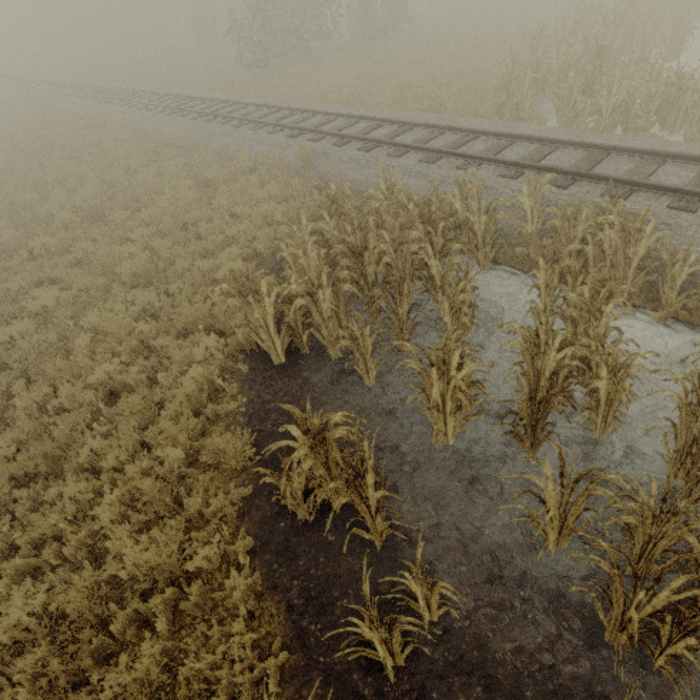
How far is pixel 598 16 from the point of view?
17.0 metres

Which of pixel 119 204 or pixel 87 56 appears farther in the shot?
pixel 87 56

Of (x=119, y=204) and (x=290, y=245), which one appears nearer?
(x=290, y=245)

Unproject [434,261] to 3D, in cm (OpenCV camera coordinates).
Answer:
(142, -148, 739)

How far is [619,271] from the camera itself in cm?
695

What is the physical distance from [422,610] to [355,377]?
385 cm

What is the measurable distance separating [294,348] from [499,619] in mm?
5266

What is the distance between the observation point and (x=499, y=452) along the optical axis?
5887 mm

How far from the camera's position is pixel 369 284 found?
769 cm

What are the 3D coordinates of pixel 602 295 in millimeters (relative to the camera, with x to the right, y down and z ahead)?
(3194, -689, 5447)

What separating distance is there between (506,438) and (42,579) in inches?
238

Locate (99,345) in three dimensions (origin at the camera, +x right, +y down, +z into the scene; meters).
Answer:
(-4.67, -0.11, 9.11)

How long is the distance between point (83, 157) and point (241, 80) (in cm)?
1216

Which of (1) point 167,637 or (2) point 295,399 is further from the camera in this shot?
(2) point 295,399

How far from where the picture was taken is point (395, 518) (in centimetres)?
555

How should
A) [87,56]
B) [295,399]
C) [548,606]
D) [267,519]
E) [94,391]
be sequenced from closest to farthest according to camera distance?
[548,606], [267,519], [295,399], [94,391], [87,56]

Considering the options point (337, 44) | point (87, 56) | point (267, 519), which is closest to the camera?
point (267, 519)

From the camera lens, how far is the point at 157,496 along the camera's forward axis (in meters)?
5.65

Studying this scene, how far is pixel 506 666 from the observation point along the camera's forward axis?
167 inches

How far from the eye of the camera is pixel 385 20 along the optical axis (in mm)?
27145

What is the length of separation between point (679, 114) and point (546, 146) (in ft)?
13.5

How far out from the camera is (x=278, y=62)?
29.6 m
